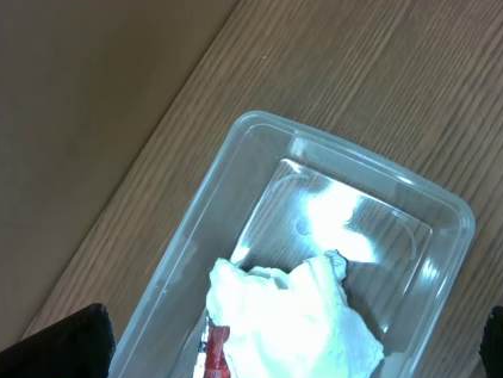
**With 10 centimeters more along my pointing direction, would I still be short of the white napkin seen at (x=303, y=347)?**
Yep

